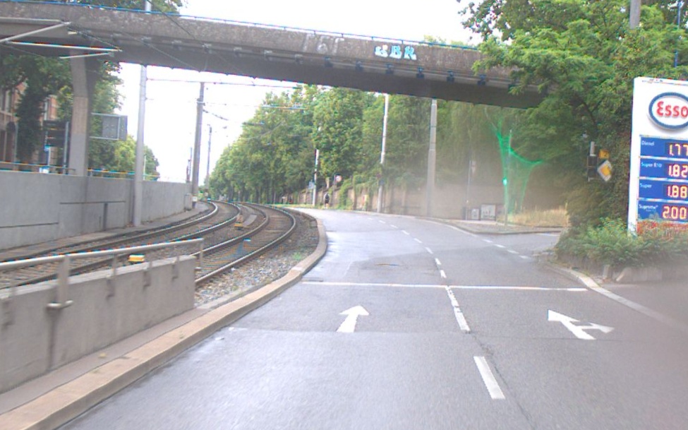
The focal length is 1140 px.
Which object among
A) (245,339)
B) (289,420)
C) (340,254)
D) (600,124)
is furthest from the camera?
(340,254)

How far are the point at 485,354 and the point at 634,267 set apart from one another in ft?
46.7

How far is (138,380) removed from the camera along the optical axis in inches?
400

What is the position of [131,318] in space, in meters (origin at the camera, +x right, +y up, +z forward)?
(-2.25, -1.04, 12.20)

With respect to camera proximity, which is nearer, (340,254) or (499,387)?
(499,387)

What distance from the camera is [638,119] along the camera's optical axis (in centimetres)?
2809

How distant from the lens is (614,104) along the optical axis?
29.2m

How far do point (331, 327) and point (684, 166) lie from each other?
51.1ft

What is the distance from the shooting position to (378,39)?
37.3 metres

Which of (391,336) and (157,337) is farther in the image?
(391,336)

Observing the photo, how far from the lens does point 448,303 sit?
19.9 meters

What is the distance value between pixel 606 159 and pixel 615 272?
14.2 feet

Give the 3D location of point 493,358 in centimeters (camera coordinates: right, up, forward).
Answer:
(165, -150, 1248)

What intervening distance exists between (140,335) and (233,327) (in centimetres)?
244

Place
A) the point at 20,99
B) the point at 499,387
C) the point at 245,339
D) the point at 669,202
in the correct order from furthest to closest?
the point at 20,99, the point at 669,202, the point at 245,339, the point at 499,387

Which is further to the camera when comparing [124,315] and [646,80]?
[646,80]

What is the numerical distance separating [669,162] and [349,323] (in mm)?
14715

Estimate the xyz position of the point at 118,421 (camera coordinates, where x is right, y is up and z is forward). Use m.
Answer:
(-1.64, -1.44, 8.37)

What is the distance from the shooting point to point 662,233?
86.9 feet

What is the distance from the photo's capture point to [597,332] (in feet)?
51.6

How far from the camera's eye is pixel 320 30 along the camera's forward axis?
37737 mm

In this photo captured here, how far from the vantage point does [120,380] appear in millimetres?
9589

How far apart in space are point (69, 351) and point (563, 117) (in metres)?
23.7
